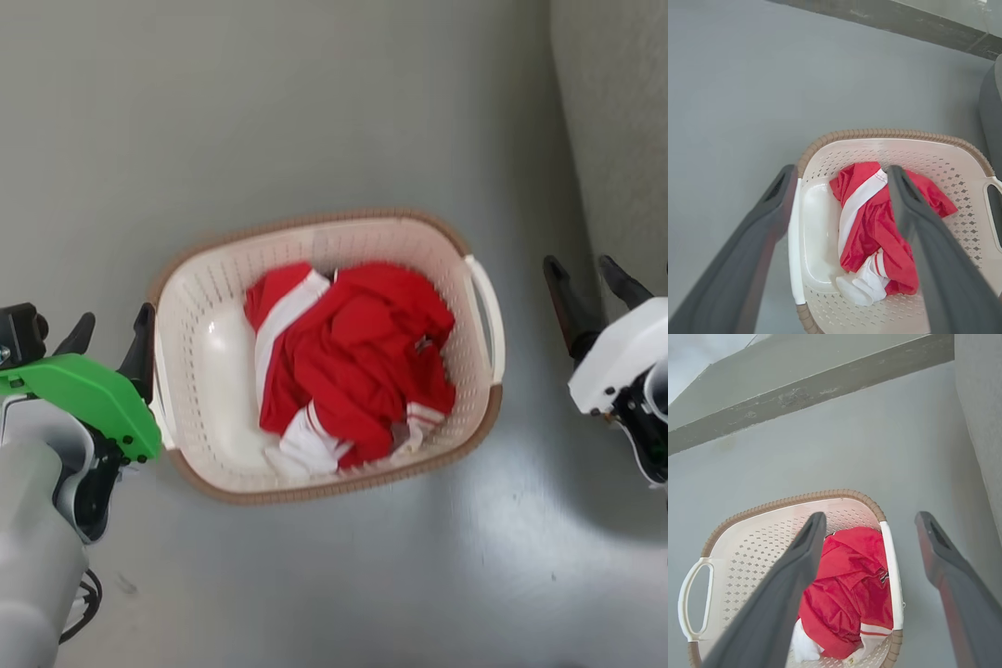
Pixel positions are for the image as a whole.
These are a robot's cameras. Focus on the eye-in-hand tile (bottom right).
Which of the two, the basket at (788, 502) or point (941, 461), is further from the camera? point (941, 461)
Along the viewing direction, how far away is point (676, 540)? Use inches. about 24.2 in
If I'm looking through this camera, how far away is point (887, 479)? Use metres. about 0.421 m
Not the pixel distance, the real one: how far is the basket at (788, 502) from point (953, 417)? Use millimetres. about 347 mm
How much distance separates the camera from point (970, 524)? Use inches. about 12.7 in
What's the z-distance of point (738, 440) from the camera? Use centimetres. about 67.8 cm
